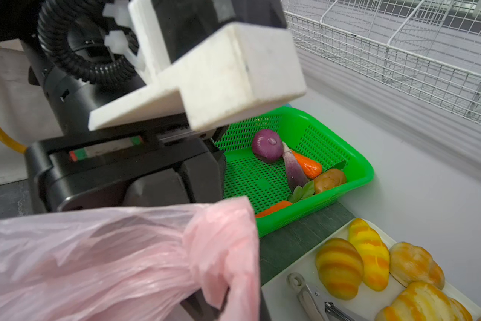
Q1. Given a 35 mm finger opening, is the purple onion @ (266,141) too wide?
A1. Yes

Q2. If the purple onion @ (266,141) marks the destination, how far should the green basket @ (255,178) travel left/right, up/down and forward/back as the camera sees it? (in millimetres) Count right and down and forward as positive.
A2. 24, -76, 25

